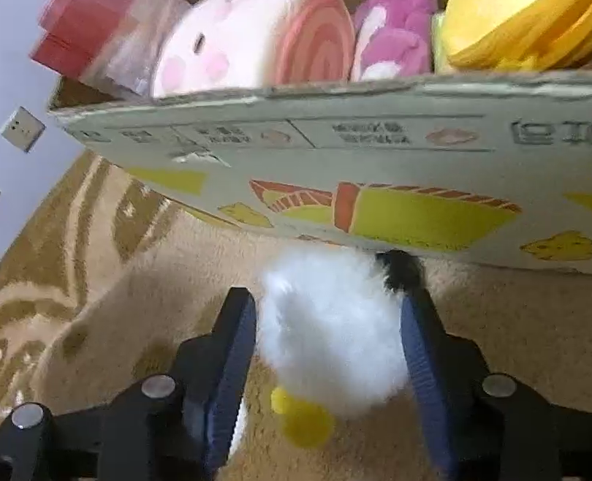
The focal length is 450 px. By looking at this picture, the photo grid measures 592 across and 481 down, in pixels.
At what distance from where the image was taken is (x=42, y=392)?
0.245 m

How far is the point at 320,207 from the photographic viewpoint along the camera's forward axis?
150 mm

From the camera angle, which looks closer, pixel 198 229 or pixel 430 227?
pixel 430 227

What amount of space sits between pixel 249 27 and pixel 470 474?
133 mm

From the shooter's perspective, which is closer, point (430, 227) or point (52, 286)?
point (430, 227)

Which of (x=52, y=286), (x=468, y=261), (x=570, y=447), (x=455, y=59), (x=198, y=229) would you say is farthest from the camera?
(x=52, y=286)

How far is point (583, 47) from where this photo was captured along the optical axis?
0.061 metres

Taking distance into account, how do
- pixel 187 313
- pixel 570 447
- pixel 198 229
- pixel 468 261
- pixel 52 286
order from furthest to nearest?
pixel 52 286
pixel 198 229
pixel 187 313
pixel 468 261
pixel 570 447

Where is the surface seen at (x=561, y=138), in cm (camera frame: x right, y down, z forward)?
(4.8, -1.8, 7.0)

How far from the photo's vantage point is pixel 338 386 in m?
0.167

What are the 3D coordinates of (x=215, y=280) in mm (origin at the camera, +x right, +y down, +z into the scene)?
(-40, 20, 221)

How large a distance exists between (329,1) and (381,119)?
8.7 cm

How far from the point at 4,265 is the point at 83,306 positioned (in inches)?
5.97

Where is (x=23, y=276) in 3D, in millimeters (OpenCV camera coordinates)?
(-234, 37, 336)

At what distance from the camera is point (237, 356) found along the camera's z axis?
99mm

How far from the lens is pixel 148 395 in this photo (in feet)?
0.255

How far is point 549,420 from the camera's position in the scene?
0.213 feet

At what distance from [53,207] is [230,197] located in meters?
0.263

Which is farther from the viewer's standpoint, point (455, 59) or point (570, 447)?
point (455, 59)

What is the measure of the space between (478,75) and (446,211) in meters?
0.059

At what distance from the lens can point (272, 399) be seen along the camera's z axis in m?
0.182

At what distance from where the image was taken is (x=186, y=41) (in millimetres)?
141

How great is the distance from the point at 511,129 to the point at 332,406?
12.9cm
